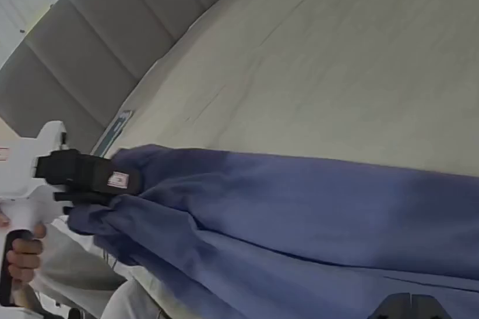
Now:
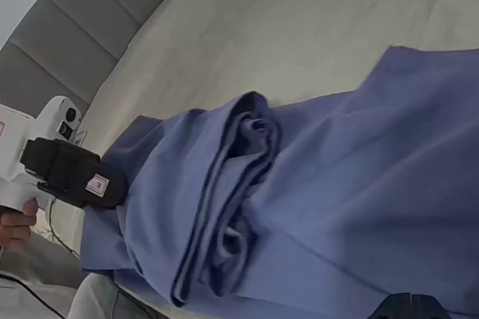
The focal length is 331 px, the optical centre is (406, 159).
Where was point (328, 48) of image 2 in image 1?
[459, 120]
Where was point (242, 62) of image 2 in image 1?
[344, 101]
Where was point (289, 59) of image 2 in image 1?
[408, 117]
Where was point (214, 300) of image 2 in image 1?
out of view
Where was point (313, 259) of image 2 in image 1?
out of view
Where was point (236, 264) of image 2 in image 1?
out of view
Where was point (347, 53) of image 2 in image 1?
out of view
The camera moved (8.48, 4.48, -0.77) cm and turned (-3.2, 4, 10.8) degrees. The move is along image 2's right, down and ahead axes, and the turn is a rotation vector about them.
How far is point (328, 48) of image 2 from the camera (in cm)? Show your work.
Same point in image 1: (459, 120)
Lens distortion: too large to triangulate
Depth ≈ 27.7 cm
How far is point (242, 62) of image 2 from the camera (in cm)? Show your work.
Same point in image 1: (344, 101)
Lens distortion: too large to triangulate
Depth ≈ 32.8 cm
